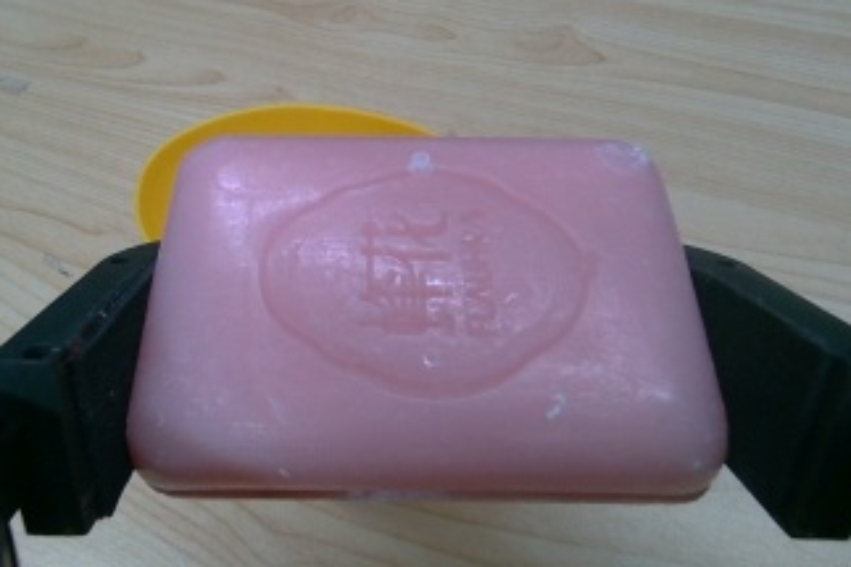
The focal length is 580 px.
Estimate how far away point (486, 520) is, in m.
0.17
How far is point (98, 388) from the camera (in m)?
0.07
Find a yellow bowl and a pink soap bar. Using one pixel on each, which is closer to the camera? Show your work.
Yellow bowl: at (293, 119), depth ≈ 18.1 cm
Pink soap bar: at (425, 330), depth ≈ 7.2 cm
Comparison: 7.2 < 18.1
Closer: pink soap bar
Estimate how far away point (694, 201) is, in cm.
20.9
